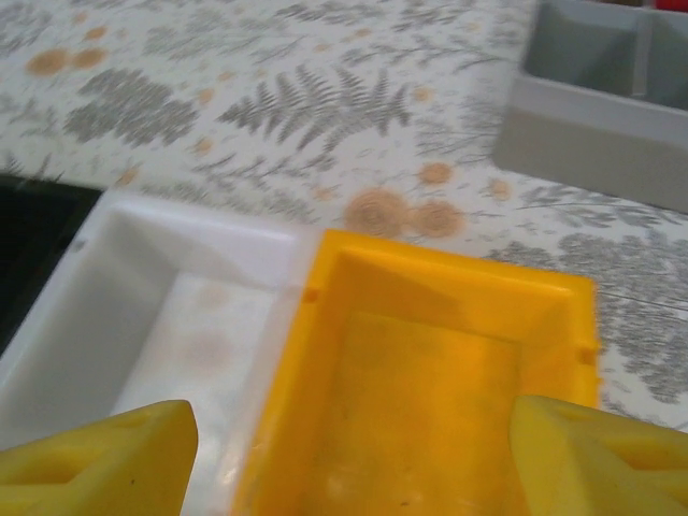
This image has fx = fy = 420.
Input: Camera-to-orange bin at pixel (431, 409) range? Report lengths in mm. No need to be exact. Don't use digits.
Output: two hundred twenty-eight millimetres
Input: Depth estimate for the white bin at pixel (161, 312), please. Report lengths in mm. No need to be exact. Don't use digits.
Output: two hundred sixty-one millimetres
Input: What's the depth to the surface at (31, 273)? Report lengths in mm. No need to be exact. Don't use digits.
Output: two hundred four millimetres
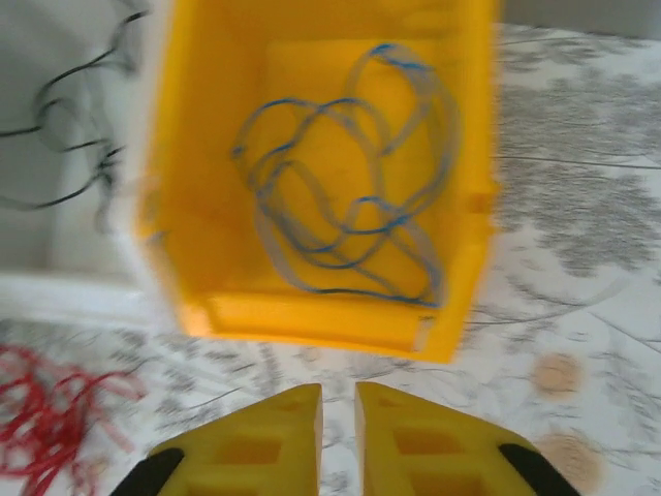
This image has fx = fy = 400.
Input: Camera-to-surface at (599, 115) range? Report lengths in mm. No need to be exact. Don't use digits.
Output: two hundred two millimetres
Input: Depth estimate for the surface at (507, 88), please. Report lengths in mm. No need to be exact. Don't use digits.
Output: two hundred eleven millimetres
Input: What's the depth to the surface at (118, 111)? Report lengths in mm. No need to be exact. Don't use digits.
Output: two hundred forty-three millimetres
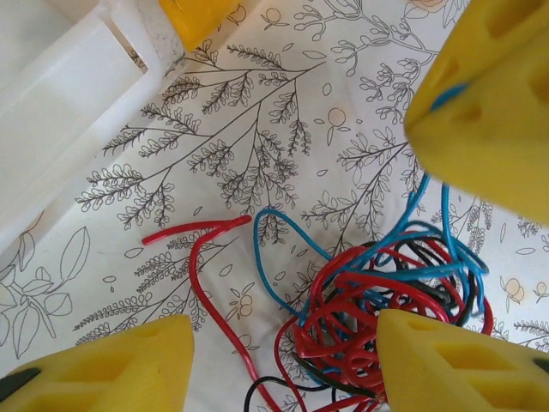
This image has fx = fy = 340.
Input: Camera-to-surface at (93, 170) range? Report lengths in mm. No need to be exact. Don't use digits.
Output: one hundred twenty-nine millimetres
Input: Depth estimate for the surface at (334, 173), please. Report lengths in mm. No need to be exact. Don't use digits.
Output: one hundred fifty-five millimetres
Input: What's the depth to the surface at (282, 45)? Report lengths in mm. No need to be exact. Don't use digits.
Output: one hundred fifty-three millimetres
